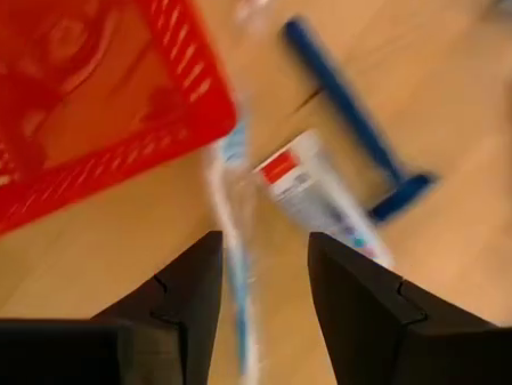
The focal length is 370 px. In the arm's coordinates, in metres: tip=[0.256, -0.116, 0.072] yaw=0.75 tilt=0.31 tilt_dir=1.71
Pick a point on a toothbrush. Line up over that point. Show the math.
Toothbrush: pixel (229, 203)
Spot straight below the gripper: (221, 204)
Error right in the image ≈ 0.004 m
Error up in the image ≈ 0.000 m
Image right, in the arm's axes = (cos(yaw), sin(yaw)) = (cos(0.75), sin(0.75)) = (0.732, 0.682)
Image up, in the arm's axes = (-sin(yaw), cos(yaw)) = (-0.682, 0.732)
Move = error right × image right + error up × image up = 0.004 × (0.732, 0.682) + 0.000 × (-0.682, 0.732) = (0.003, 0.003) m
New position = tip + move = (0.256, -0.116) + (0.003, 0.003) = (0.259, -0.113) m
Distance to move = √(0.003² + 0.003²) = 0.004 m
Lined up before the move (within 0.02 m)? 0.004 < 0.02, so yes
